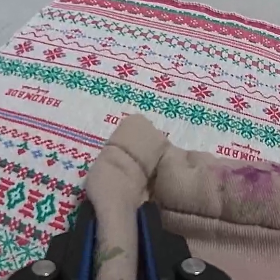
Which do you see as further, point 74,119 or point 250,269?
point 74,119

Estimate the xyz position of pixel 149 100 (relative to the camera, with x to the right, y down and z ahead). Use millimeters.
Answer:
(6, -24, 183)

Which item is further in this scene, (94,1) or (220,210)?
(94,1)

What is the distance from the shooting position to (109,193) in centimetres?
11.4

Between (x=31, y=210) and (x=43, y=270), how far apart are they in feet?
0.23

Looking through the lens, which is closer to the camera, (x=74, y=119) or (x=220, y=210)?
(x=220, y=210)

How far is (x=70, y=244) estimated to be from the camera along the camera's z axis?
0.293 ft

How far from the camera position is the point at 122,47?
0.22 meters

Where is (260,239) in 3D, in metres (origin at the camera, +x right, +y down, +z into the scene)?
(0.054, 0.044, 0.118)

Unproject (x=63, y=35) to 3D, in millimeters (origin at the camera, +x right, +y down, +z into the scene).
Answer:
(-62, -87, 231)

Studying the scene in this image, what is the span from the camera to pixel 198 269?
0.08 m

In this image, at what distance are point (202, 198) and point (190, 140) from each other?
1.89 inches

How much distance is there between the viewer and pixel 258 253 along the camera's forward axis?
116 millimetres

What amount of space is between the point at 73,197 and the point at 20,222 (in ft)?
0.10

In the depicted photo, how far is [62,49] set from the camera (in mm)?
218

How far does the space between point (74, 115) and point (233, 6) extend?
0.758ft

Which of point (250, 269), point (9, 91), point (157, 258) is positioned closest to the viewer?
point (157, 258)

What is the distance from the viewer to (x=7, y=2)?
266mm

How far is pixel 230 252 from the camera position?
0.383ft

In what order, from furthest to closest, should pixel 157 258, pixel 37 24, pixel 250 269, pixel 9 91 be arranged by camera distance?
pixel 37 24, pixel 9 91, pixel 250 269, pixel 157 258

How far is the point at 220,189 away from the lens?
0.13 meters

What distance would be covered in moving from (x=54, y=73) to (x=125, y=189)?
11.9cm

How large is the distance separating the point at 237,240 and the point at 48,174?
0.10 meters
